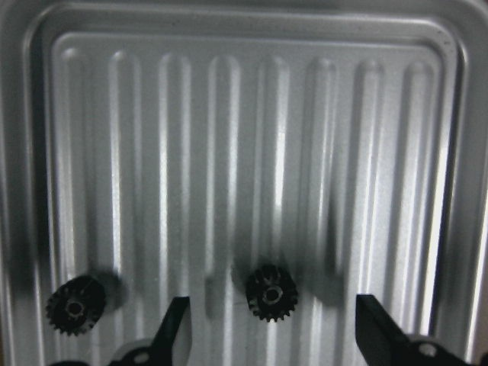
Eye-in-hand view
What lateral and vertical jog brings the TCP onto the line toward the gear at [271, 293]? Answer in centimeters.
The alignment correction needed for the gear at [271, 293] in the gripper's own frame is 0.1 cm to the left and 1.1 cm up.
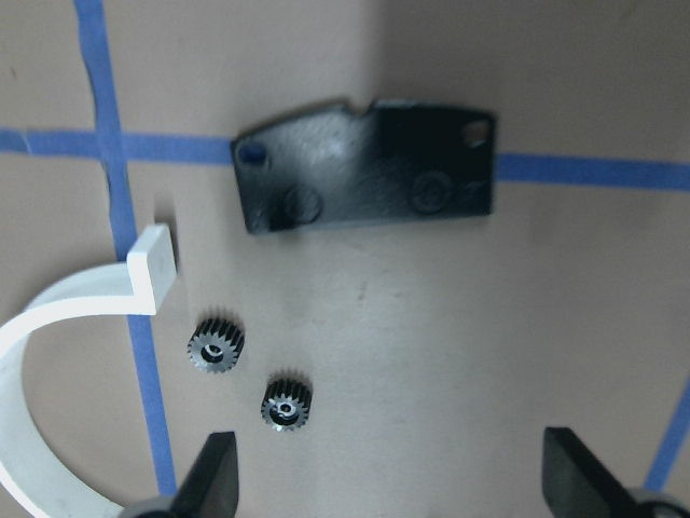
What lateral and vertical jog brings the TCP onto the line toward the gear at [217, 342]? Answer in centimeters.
The alignment correction needed for the gear at [217, 342] in the gripper's own frame is 7.3 cm to the left and 1.2 cm up.
